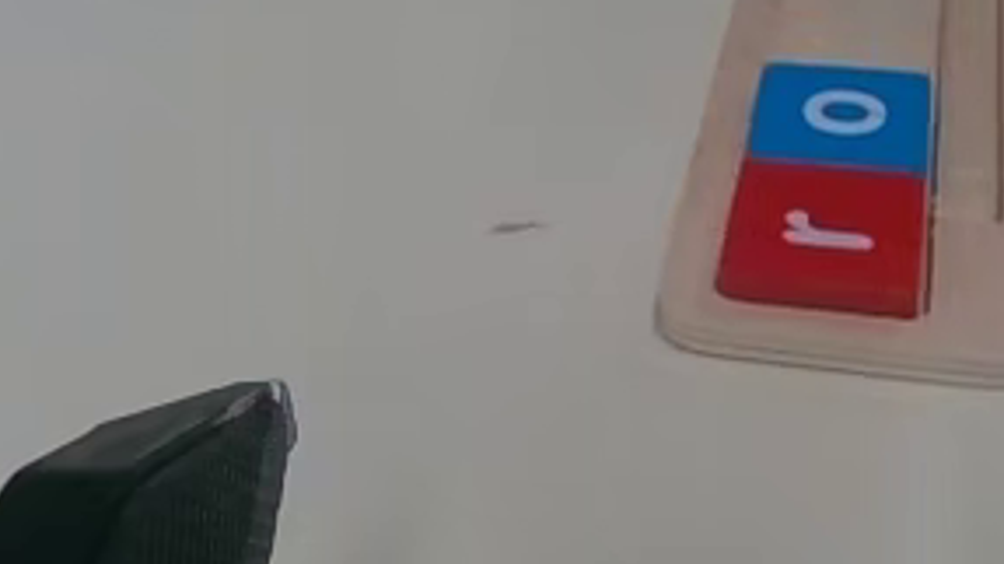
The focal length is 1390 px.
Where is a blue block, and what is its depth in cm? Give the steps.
Pixel: (823, 113)
Endpoints: (756, 107), (933, 126)
Size in pixels = √((933 - 756)² + (126 - 107)²) = 178 px
Real size ≈ 3.0 cm
Distance = focal length × real size / size in pixels = 1390 × 3.0 / 178 = 23.4 cm
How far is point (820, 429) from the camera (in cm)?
19.9
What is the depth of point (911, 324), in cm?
20.9
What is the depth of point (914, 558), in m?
0.182
